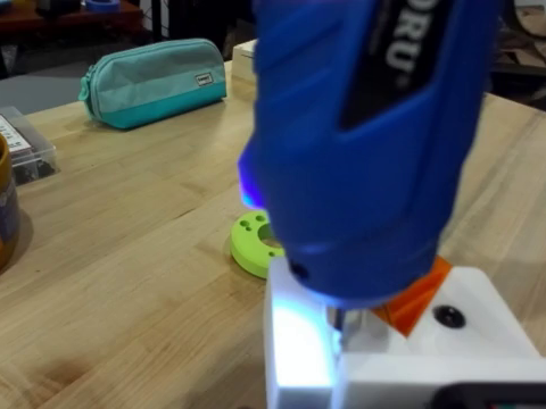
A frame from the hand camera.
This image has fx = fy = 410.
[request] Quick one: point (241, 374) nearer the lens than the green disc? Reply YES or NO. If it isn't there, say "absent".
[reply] YES
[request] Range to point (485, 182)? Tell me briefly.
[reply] The depth of point (485, 182) is 22.5in.
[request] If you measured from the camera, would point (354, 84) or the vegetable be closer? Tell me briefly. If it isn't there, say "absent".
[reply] absent
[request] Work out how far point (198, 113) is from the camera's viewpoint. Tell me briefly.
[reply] From the viewpoint of this photo, point (198, 113) is 25.5in away.
